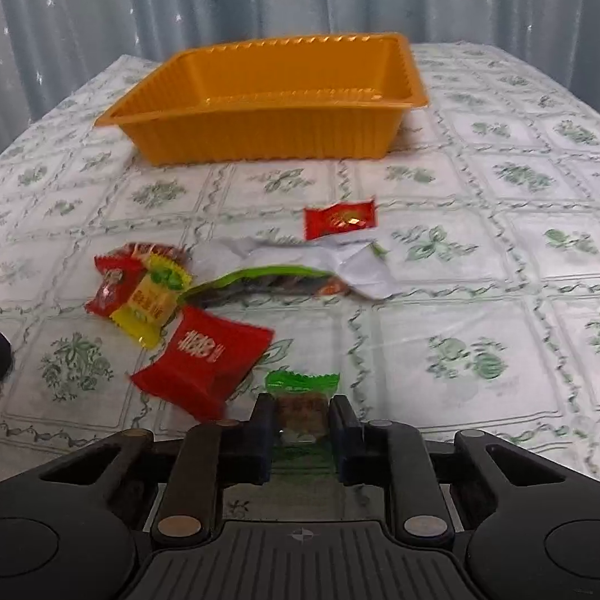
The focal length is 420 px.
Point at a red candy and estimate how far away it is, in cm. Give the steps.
Pixel: (210, 353)
Edge pixels: (172, 337), (240, 381)
Size in the image = sqrt((240 - 172)**2 + (381 - 337)**2) = 81 px
Actual size ~ 3.6 cm
Depth = focal length * actual size / size in the image = 420 * 3.6 / 81 = 18.7 cm
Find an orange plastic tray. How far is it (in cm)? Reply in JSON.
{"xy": [307, 119], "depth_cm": 29.7}
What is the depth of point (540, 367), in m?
0.18
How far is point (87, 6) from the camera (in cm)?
62.8
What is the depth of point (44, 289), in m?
0.26
